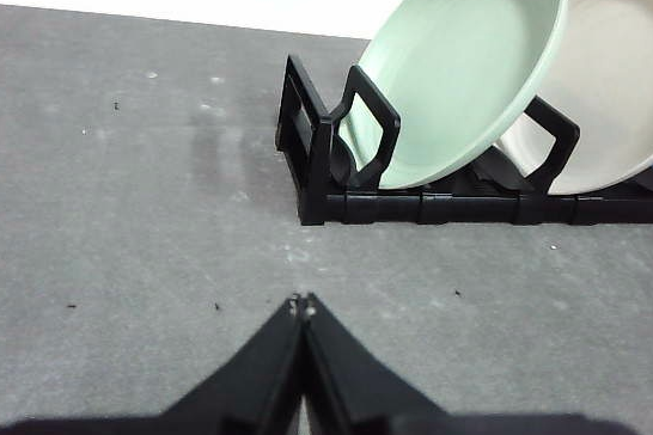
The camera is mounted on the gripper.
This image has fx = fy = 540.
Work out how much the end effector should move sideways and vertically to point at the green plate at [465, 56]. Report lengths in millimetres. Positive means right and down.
[+120, -32]
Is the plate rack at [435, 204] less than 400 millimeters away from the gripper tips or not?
yes
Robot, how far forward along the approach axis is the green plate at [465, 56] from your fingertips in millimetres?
297
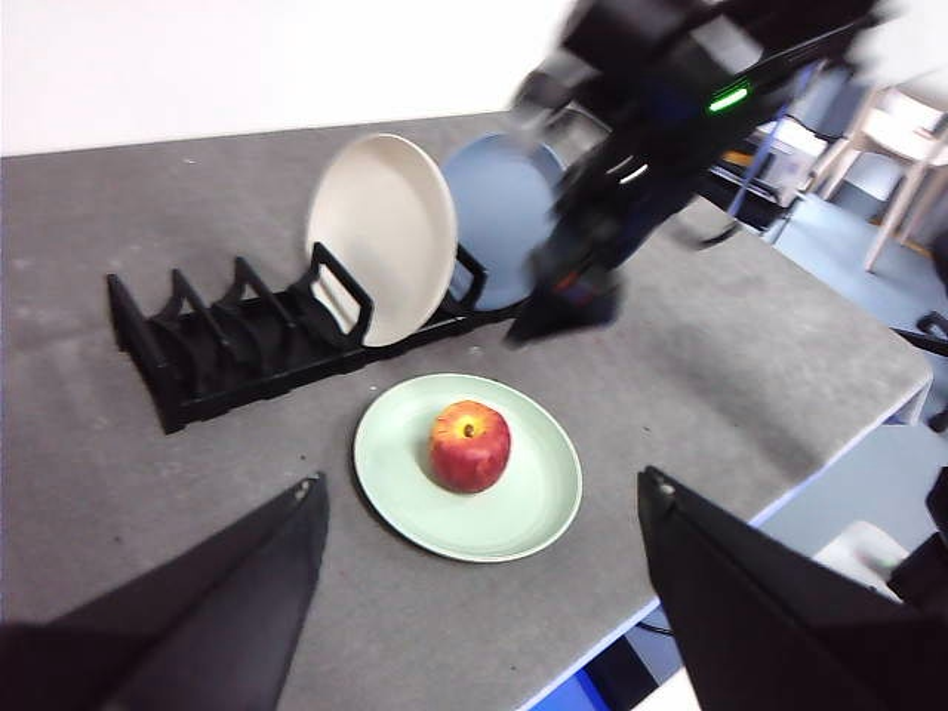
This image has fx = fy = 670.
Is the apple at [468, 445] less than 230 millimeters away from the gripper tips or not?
no
